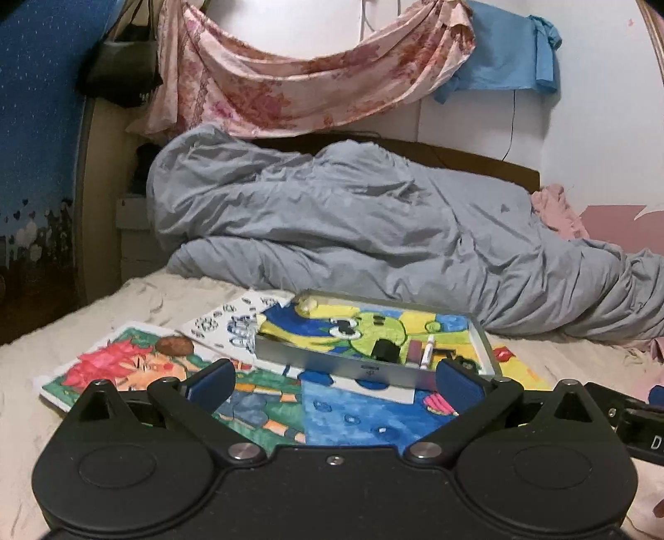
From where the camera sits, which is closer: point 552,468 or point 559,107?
point 552,468

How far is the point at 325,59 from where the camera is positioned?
103.4cm

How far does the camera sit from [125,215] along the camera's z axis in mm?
1031

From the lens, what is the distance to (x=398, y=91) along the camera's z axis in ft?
3.844

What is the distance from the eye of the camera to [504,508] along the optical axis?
0.038 m

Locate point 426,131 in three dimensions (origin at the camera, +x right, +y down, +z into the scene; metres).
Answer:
(0.456, -0.763, 1.370)

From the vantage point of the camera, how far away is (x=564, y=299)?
1.751ft

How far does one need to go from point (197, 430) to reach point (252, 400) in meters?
0.299

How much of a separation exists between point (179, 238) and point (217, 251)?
161 mm

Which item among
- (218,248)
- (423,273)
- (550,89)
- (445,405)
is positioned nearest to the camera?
(445,405)

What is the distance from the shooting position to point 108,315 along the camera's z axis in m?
0.460

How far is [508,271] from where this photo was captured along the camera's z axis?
60.6cm

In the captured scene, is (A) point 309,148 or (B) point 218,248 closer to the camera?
(B) point 218,248

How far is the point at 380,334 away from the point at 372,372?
0.508 ft

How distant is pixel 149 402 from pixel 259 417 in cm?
25.6

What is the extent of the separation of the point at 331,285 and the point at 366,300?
0.081 metres

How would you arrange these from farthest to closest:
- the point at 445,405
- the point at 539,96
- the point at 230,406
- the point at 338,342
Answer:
the point at 539,96, the point at 338,342, the point at 445,405, the point at 230,406

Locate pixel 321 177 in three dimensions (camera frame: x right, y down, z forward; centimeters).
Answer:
(-4.1, -30.2, 84.2)

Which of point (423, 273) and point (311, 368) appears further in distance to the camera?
point (423, 273)

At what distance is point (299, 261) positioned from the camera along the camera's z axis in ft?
2.257

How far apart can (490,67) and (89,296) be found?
211.6cm

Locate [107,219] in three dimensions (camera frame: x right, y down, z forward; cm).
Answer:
(-92.7, -26.5, 99.0)

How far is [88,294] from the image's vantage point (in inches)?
36.88
